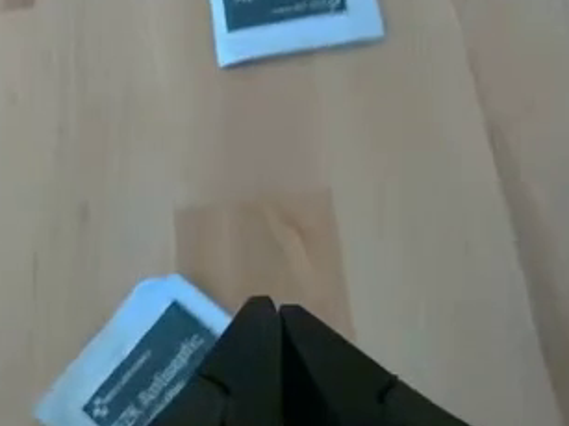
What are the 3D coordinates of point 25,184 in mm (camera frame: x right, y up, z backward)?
(-77, 9, -172)

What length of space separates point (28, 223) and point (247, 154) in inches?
2.61

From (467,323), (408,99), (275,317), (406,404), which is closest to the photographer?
(406,404)

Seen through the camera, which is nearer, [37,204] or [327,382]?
[327,382]

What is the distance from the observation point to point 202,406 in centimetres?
6.7

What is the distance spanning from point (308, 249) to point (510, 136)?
6.2 centimetres

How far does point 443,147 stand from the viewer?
16.6 cm

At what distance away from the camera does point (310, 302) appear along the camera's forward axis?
6.08 inches

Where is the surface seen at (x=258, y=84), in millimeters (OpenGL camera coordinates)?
(-8, 38, -177)

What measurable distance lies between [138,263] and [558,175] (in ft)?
0.371

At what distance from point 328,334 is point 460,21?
0.402 feet

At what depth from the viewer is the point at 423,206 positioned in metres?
0.161

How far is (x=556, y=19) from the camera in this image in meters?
0.177

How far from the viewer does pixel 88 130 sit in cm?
17.6

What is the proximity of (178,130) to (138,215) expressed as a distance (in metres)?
0.028

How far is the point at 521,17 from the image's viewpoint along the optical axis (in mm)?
178

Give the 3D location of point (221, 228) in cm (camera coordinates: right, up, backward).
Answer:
(-1.8, -0.4, -16.3)

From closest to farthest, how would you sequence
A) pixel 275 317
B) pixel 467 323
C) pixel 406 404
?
pixel 406 404
pixel 275 317
pixel 467 323

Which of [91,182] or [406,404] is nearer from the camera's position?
[406,404]

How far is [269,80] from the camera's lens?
0.177 metres

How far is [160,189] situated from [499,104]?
96 millimetres

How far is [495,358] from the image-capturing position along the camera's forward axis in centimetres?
14.7
